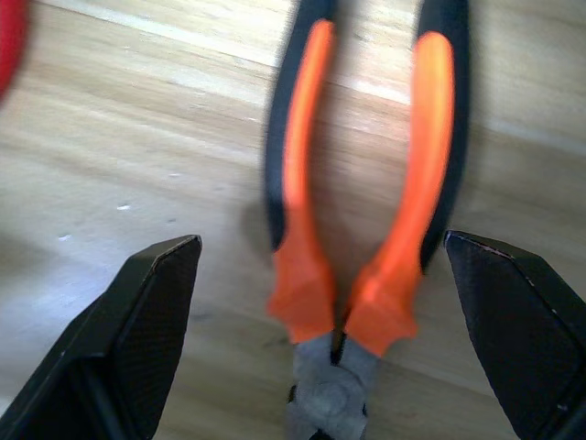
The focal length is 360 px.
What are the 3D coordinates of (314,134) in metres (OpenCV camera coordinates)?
(0.007, -0.025, 0.109)

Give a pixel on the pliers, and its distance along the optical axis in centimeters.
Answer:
(401, 243), 9.5 centimeters

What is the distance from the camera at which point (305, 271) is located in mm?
97

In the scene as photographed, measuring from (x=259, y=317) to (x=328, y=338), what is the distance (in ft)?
0.083

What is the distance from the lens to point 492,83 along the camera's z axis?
0.105 m

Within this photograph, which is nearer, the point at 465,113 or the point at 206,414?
the point at 465,113

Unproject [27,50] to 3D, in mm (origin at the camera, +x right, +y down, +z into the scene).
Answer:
(-86, -54, 116)

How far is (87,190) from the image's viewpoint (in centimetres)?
11.7

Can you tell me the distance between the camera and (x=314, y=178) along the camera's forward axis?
11.0 cm

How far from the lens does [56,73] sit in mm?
116

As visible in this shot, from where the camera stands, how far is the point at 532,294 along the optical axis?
0.067 metres

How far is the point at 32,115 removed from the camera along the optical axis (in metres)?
0.117

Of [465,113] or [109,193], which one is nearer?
[465,113]

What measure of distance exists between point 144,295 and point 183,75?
7.6cm

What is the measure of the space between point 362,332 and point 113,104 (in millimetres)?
103

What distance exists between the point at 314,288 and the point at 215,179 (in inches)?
1.82

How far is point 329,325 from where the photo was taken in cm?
9.8
